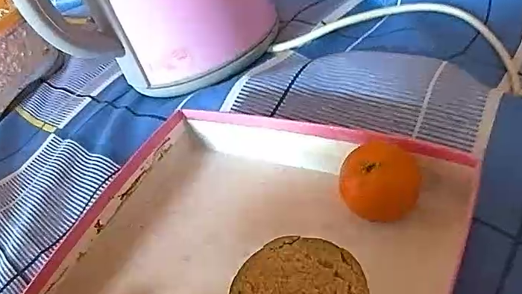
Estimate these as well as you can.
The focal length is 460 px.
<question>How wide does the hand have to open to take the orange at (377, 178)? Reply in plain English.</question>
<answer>Width-wise, the orange at (377, 178) comes in at 1.5 inches.</answer>
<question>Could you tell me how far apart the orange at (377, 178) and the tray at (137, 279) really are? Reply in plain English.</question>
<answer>The distance of the orange at (377, 178) from the tray at (137, 279) is about 5.2 inches.</answer>
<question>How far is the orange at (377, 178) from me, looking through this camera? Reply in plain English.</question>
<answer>The orange at (377, 178) lies at roughly 8.0 inches from the camera.</answer>
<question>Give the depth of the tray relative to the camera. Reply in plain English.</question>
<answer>In this image, the depth of the tray is roughly 9.0 inches.</answer>
